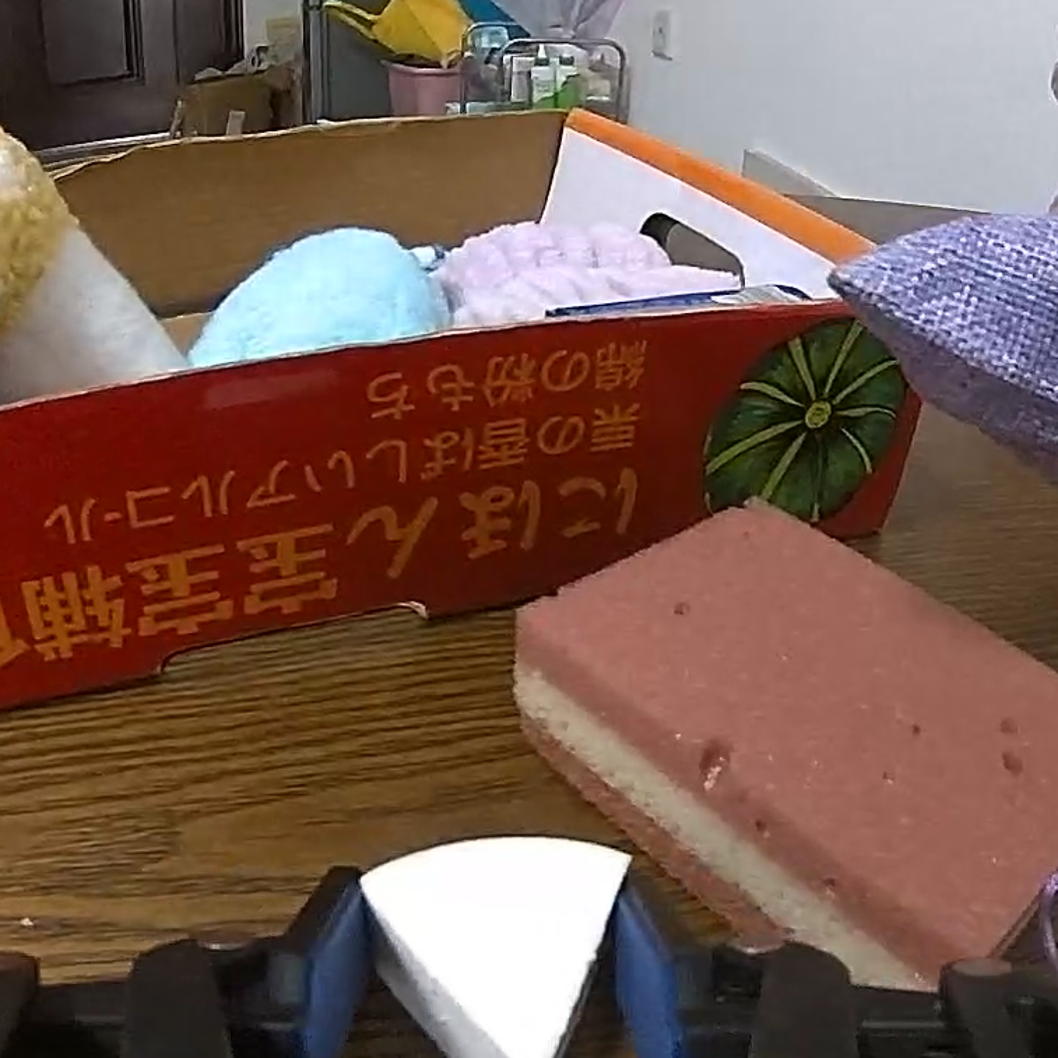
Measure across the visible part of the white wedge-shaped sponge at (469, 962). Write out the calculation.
True span ≈ 3.0 cm
Endpoints: (375, 931), (585, 1000)
Span in pixels = √((585 - 375)² + (1000 - 931)²) = 221 px
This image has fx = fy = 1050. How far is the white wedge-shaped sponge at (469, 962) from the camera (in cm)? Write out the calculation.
Depth = focal length × true span / span in pixels = 1050 × 3.0 / 221 = 14.3 cm
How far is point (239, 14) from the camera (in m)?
3.849
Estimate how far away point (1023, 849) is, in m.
0.143
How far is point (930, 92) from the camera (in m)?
0.970
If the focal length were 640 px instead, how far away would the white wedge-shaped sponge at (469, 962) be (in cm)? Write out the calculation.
Depth = focal length × true span / span in pixels = 640 × 3.0 / 221 = 8.7 cm
